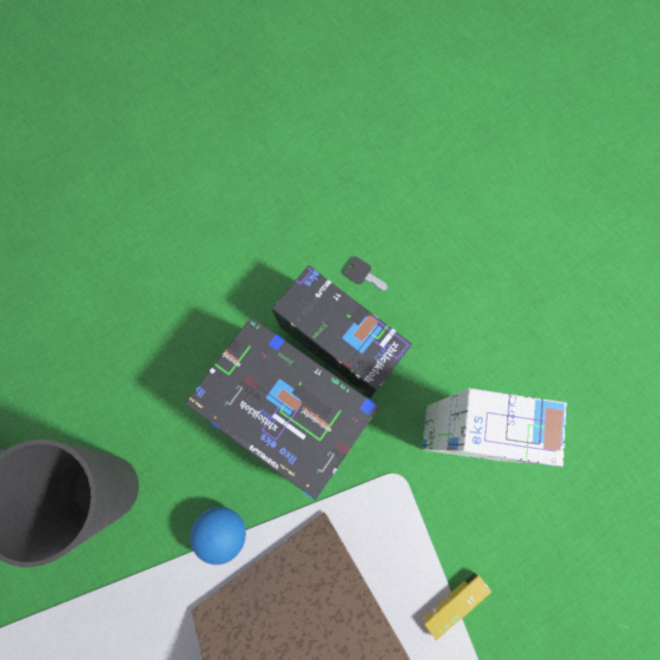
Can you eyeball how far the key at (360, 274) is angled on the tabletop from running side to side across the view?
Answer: 34°
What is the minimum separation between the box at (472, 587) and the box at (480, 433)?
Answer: 4 inches
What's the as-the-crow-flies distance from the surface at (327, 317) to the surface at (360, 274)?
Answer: 4 inches
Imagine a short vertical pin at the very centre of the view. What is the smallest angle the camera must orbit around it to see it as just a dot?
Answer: 12°
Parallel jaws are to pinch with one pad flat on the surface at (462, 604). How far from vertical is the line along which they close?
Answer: 0°
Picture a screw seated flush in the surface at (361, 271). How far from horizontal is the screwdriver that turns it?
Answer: 89°
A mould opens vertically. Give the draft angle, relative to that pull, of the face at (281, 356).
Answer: 90°
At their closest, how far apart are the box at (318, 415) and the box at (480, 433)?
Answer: 2 inches
